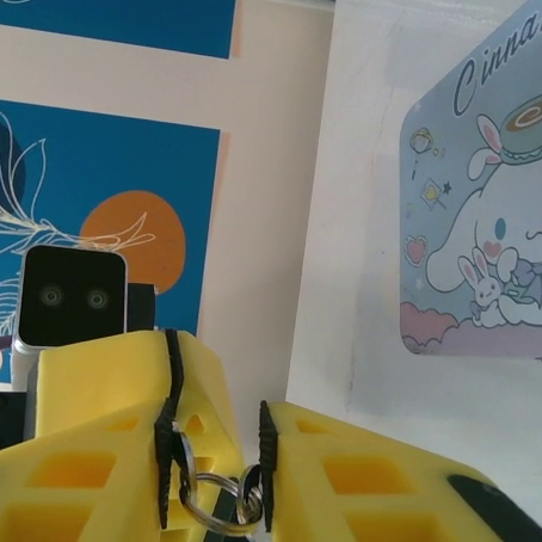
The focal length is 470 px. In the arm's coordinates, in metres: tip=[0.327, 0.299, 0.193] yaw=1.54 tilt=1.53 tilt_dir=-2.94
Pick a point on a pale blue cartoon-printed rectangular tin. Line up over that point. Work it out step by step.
Pale blue cartoon-printed rectangular tin: pixel (497, 142)
Going straight down, the gripper lands: right of the image
Error right in the image ≈ 0.022 m, after correcting for the viewing angle (in raw pixels, the point is left of the landing spot)
Error up in the image ≈ 0.115 m
Image right, in the arm's axes = (cos(yaw), sin(yaw)) = (cos(1.54), sin(1.54)) = (0.031, 1.000)
Image up, in the arm's axes = (-sin(yaw), cos(yaw)) = (-1.000, 0.031)
Move = error right × image right + error up × image up = 0.022 × (0.031, 1.000) + 0.115 × (-1.000, 0.031) = (-0.114, 0.026) m
Target = tip + move = (0.327, 0.299) + (-0.114, 0.026) = (0.213, 0.325) m
Distance to move = √((-0.114)² + 0.026²) = 0.117 m
Lined up before the move (within 0.02 m)? 0.117 ≥ 0.02, so no
